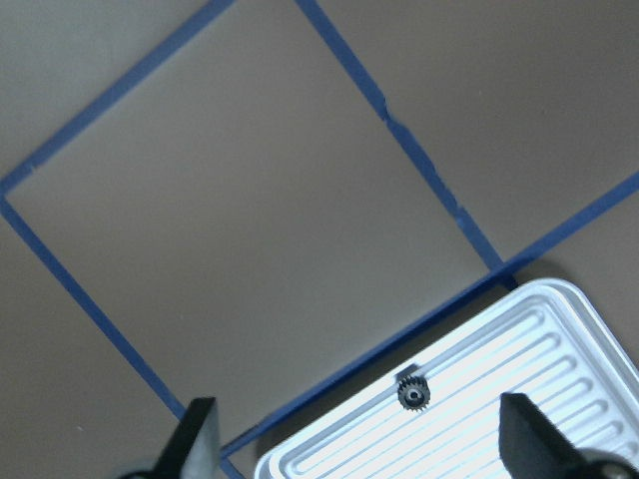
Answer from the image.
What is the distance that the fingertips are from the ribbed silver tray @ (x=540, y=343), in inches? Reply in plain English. The distance from the fingertips to the ribbed silver tray @ (x=540, y=343) is 7.8 in.
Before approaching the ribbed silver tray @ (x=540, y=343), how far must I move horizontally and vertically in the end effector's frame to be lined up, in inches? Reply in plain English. Aligning the claw with the ribbed silver tray @ (x=540, y=343) in the end effector's frame takes 5.2 in right and 1.1 in down.
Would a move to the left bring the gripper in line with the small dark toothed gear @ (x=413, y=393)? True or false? False.
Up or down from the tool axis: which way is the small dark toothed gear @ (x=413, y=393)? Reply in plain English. In the gripper's frame, pointing straight at the small dark toothed gear @ (x=413, y=393) requires the gripper to move down.
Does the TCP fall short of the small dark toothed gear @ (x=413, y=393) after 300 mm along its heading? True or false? False.
